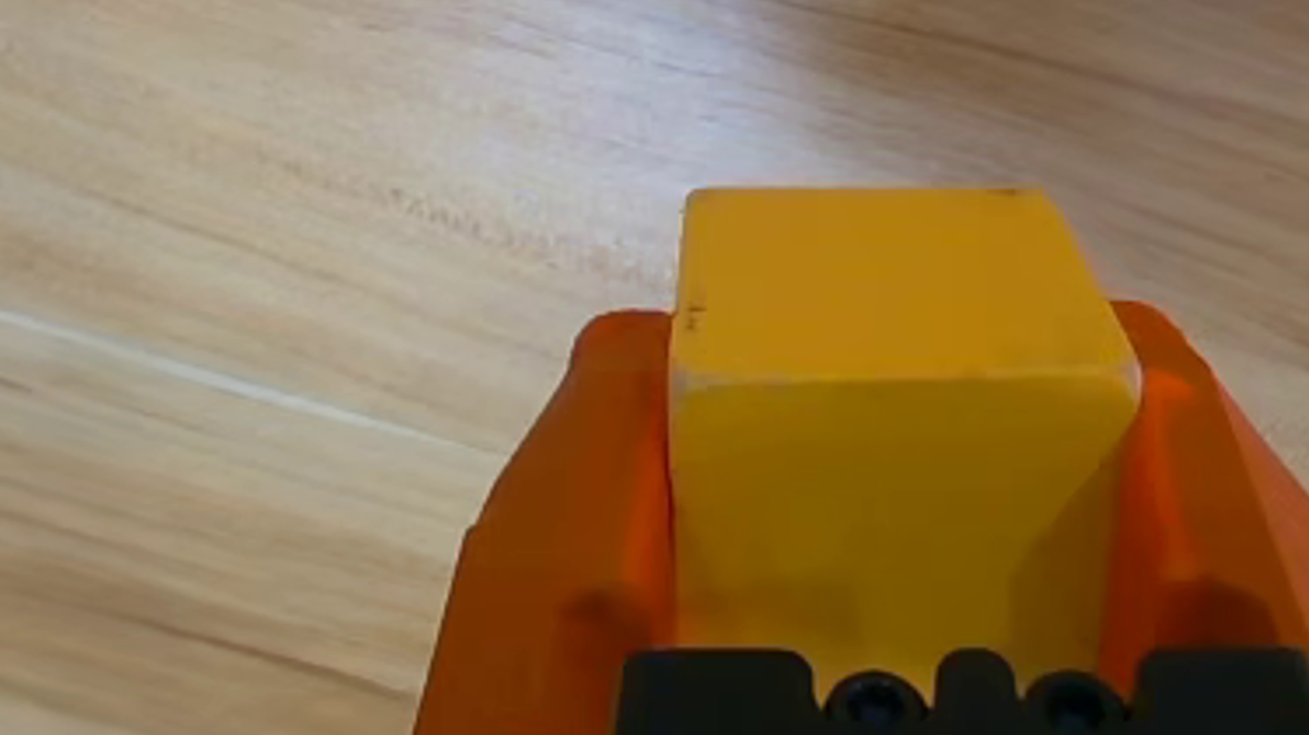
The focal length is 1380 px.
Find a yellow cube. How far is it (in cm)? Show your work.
Pixel: (901, 365)
Opposite edges: (670, 441), (1118, 441)
Size in the image = 1118 - 670 = 448 px
Physical size ≈ 3.9 cm
Depth = focal length * physical size / size in the image = 1380 * 3.9 / 448 = 12.0 cm
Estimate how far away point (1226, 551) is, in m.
0.104
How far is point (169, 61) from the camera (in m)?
0.233
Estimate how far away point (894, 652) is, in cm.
13.0
